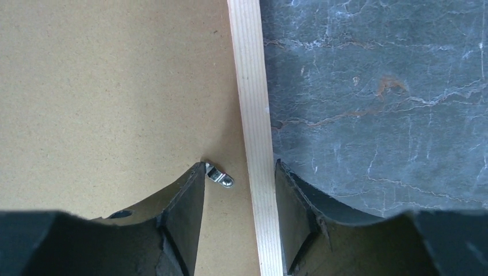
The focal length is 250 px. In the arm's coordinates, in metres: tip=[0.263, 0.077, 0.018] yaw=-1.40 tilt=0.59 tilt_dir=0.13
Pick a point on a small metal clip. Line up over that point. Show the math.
Small metal clip: at (217, 176)
Going straight down, the gripper lands at: (239, 160)
Error right in the image ≈ -0.014 m
Error up in the image ≈ -0.012 m
Image right, in the arm's axes = (cos(yaw), sin(yaw)) = (cos(-1.40), sin(-1.40)) = (0.170, -0.985)
Image up, in the arm's axes = (-sin(yaw), cos(yaw)) = (0.985, 0.170)
Move = error right × image right + error up × image up = -0.014 × (0.170, -0.985) + (-0.012) × (0.985, 0.170) = (-0.014, 0.012) m
New position = tip + move = (0.263, 0.077) + (-0.014, 0.012) = (0.249, 0.089) m
Length of the move = √((-0.014)² + 0.012²) = 0.018 m
Lined up before the move (within 0.02 m)? 0.018 < 0.02, so yes
